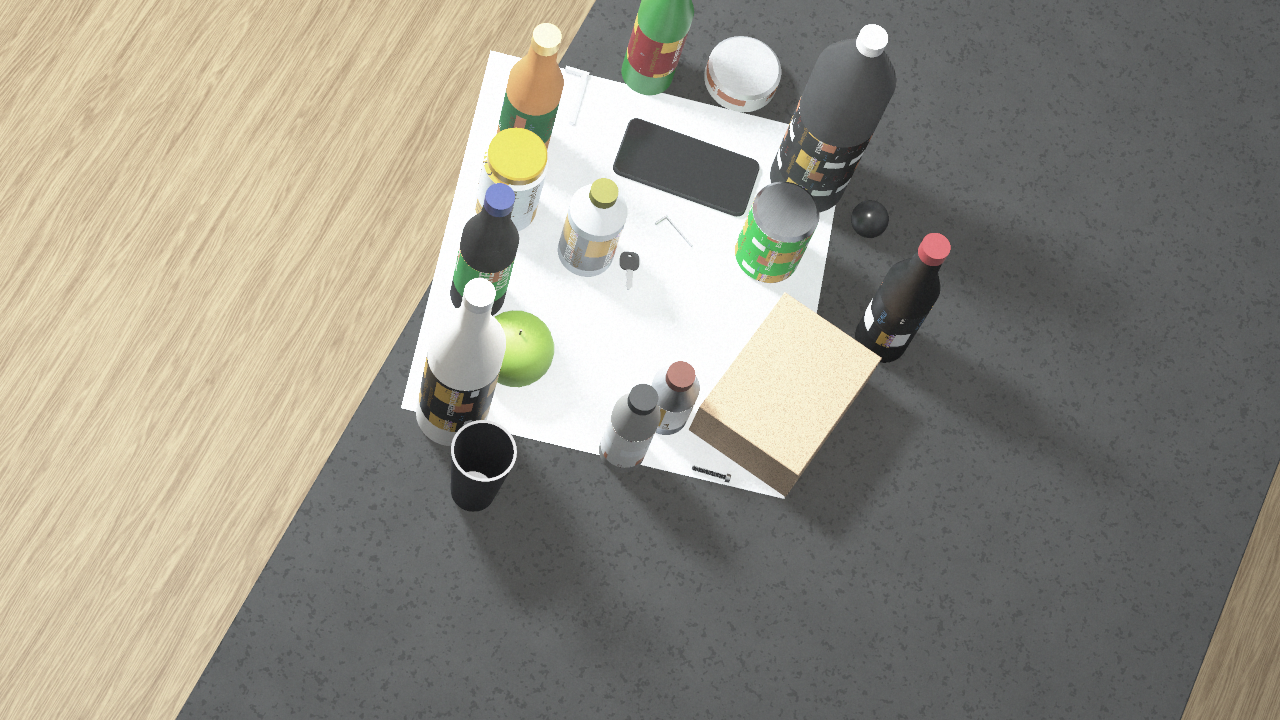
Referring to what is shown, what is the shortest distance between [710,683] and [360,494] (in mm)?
414

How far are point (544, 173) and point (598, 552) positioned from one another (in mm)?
409

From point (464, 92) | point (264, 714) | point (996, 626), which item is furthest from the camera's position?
point (464, 92)

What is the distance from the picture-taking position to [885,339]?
8.864 ft

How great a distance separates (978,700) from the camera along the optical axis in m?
2.610

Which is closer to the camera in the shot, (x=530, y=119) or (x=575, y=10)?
(x=530, y=119)

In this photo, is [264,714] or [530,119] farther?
[530,119]

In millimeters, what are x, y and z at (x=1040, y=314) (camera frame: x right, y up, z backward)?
(453, 51, -2811)

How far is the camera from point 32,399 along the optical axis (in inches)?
137.17

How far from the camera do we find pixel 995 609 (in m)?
2.655

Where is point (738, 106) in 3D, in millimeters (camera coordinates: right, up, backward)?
(112, 289, -2839)

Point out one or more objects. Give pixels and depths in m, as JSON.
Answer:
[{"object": "bottle", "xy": [592, 228], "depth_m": 2.642}]

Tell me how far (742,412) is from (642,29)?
0.447m

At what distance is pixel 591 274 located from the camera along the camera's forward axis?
107.60 inches

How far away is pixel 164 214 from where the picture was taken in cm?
363.1

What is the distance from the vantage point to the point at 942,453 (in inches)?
107.10

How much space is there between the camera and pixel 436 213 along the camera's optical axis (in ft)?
12.148

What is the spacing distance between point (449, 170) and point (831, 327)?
118.6 cm
